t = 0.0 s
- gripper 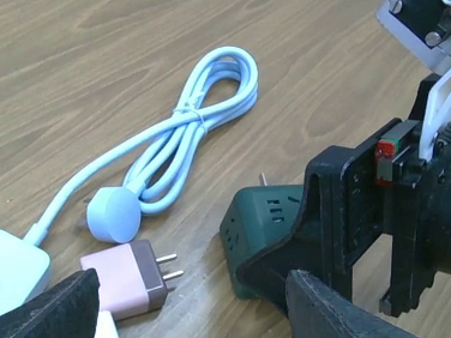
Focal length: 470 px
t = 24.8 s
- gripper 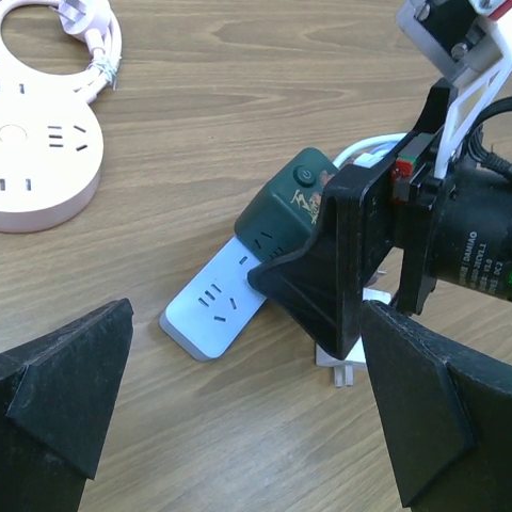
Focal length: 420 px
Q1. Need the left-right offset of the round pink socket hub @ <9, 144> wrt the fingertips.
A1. left 13.9 centimetres

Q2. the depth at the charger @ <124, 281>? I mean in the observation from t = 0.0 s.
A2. 28.0 centimetres

